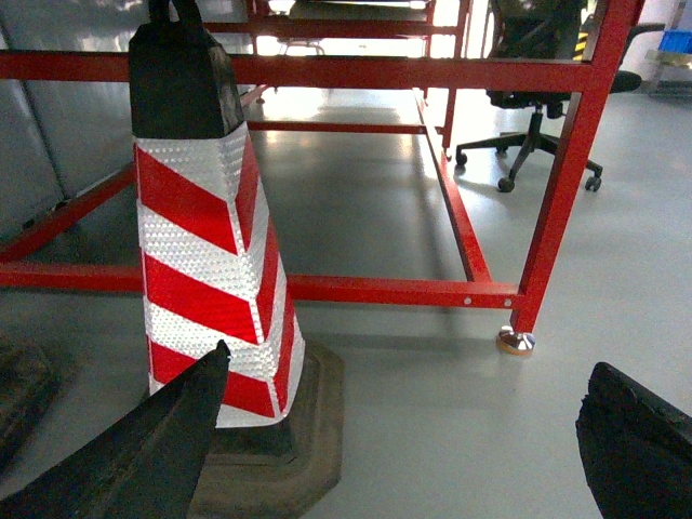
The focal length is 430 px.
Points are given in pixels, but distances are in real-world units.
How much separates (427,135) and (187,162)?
1.481 meters

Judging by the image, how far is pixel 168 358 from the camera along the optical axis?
1.879 feet

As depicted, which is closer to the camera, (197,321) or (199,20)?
(199,20)

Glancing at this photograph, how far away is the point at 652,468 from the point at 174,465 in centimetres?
8.4

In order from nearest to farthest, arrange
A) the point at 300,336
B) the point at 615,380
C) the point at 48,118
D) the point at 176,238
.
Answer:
the point at 615,380, the point at 176,238, the point at 300,336, the point at 48,118

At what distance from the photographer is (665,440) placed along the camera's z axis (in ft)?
0.242

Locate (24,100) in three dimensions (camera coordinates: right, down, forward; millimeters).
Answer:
(-875, -446, 1141)

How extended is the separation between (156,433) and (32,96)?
4.803 ft

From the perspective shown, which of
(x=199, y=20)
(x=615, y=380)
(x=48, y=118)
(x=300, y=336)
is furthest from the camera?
(x=48, y=118)

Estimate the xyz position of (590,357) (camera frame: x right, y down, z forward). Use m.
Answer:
(0.490, 0.185, 0.890)

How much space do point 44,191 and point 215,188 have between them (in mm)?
1051

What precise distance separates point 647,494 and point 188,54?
0.483 m

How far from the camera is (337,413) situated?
73.2cm

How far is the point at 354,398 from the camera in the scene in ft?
2.606

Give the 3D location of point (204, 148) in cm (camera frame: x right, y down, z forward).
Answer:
(-15.9, -12.7, 46.0)

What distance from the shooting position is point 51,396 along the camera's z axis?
761mm

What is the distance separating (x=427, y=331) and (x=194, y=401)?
2.945 feet

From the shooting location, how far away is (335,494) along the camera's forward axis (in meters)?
0.645

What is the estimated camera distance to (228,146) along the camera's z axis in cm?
47.1

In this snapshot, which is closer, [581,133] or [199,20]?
[199,20]

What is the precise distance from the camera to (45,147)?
3.999ft

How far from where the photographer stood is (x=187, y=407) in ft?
0.268
